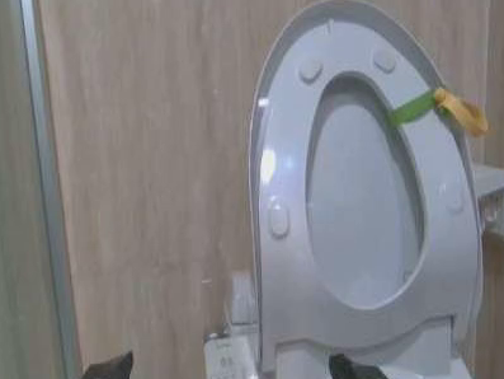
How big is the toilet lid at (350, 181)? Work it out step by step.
Real size ≈ 37.1 cm
Edge pixels: (250, 188), (469, 174)
Size in pixels = sqrt((469 - 250)^2 + (188 - 174)^2) = 219 px
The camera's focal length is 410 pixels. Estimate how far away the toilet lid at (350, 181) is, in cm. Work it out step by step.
Distance = focal length * real size / size in pixels = 410 * 37.1 / 219 = 69.5 cm
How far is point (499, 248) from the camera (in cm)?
104.5
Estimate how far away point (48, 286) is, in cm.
95.7
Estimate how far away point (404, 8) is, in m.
0.990
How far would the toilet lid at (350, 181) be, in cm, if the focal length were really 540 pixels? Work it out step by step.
Distance = focal length * real size / size in pixels = 540 * 37.1 / 219 = 91.5 cm
